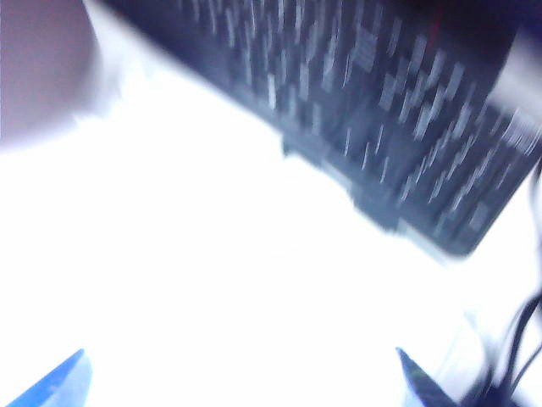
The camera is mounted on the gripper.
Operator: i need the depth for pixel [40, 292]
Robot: About 28.4 centimetres.
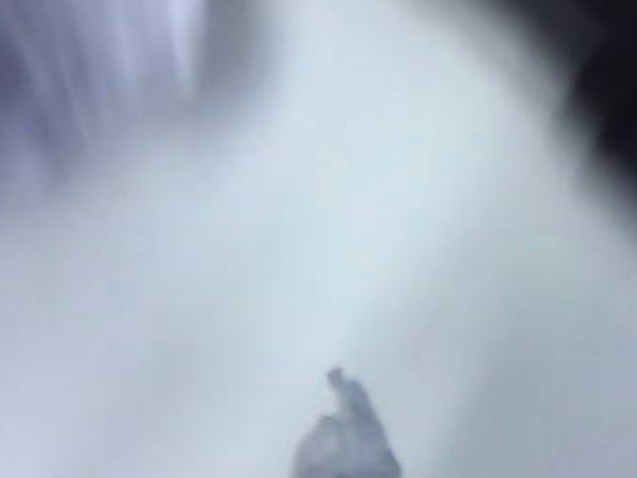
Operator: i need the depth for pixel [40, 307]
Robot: About 15.6 centimetres.
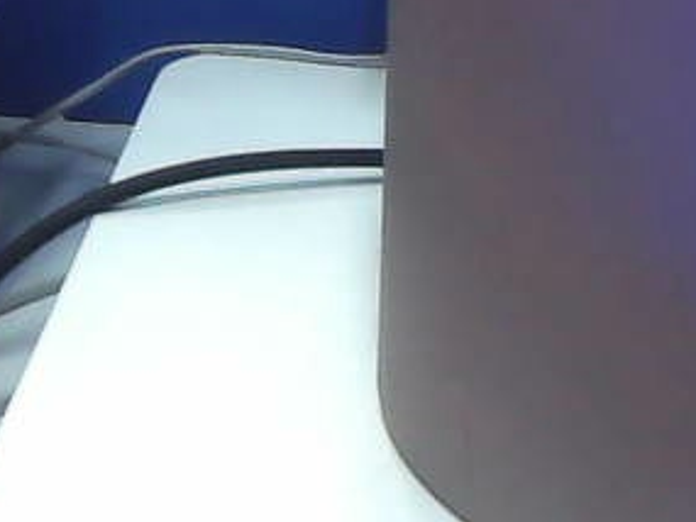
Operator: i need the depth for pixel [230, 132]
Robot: About 48.9 centimetres.
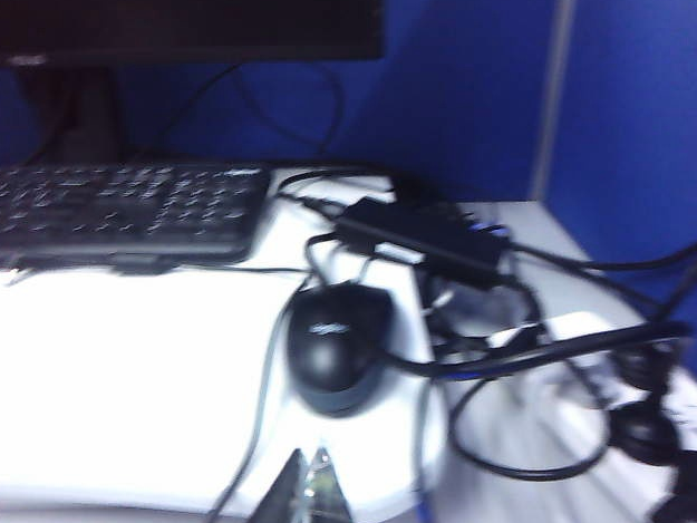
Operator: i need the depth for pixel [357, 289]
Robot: About 30.7 centimetres.
